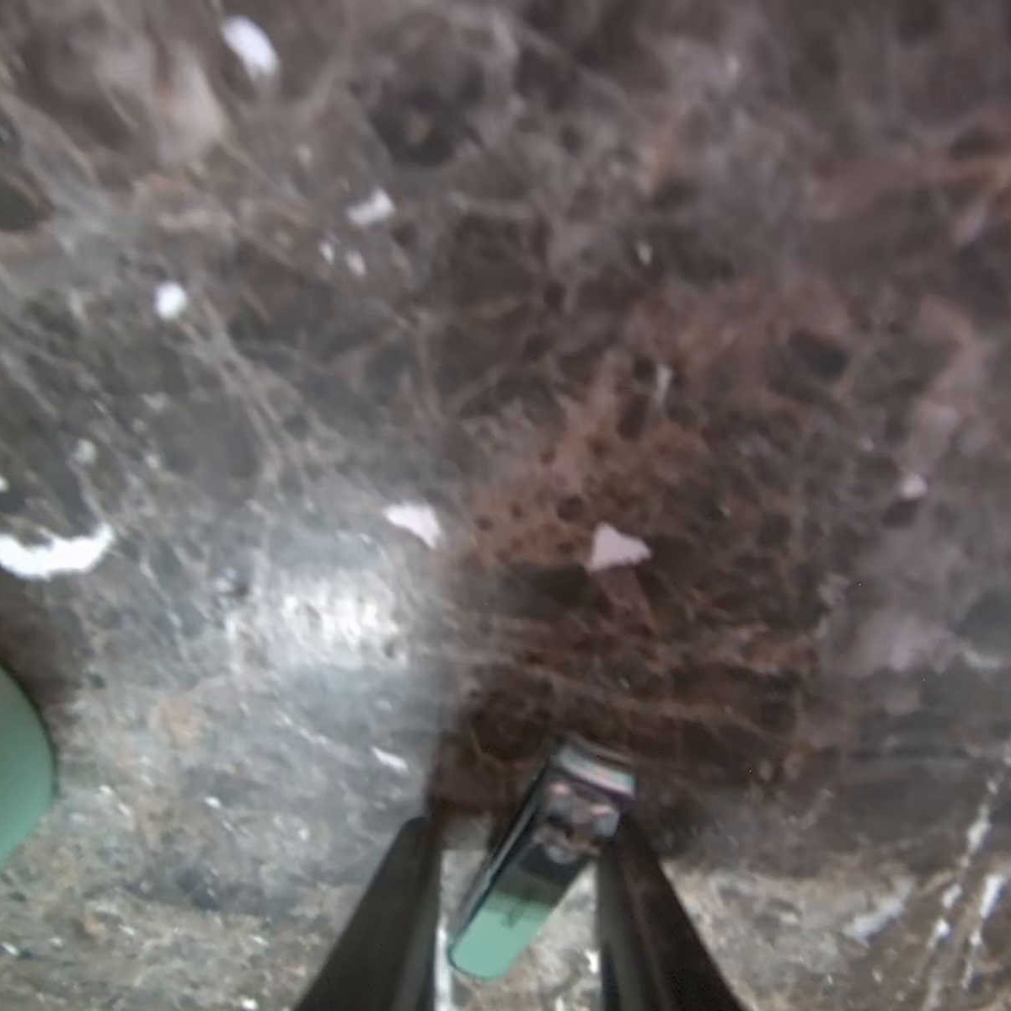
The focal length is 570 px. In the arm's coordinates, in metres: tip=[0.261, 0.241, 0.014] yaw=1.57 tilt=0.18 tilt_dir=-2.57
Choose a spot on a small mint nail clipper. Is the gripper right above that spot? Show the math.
Small mint nail clipper: pixel (537, 867)
Spot straight below the gripper: (519, 842)
Offset right in the picture ≈ 0.004 m
Offset up in the picture ≈ 0.001 m
Picture right, in the arm's axes = (cos(yaw), sin(yaw)) = (cos(1.57), sin(1.57)) = (0.001, 1.000)
Picture up, in the arm's axes = (-sin(yaw), cos(yaw)) = (-1.000, 0.001)
Move = offset right · picture right + offset up · picture up = 0.004 · (0.001, 1.000) + 0.001 · (-1.000, 0.001) = (-0.001, 0.004) m
Goal = tip + move = (0.261, 0.241) + (-0.001, 0.004) = (0.260, 0.245) m
Distance to move = √((-0.001)² + 0.004²) = 0.004 m
Lined up (within 0.02 m)? 0.004 < 0.02, so yes
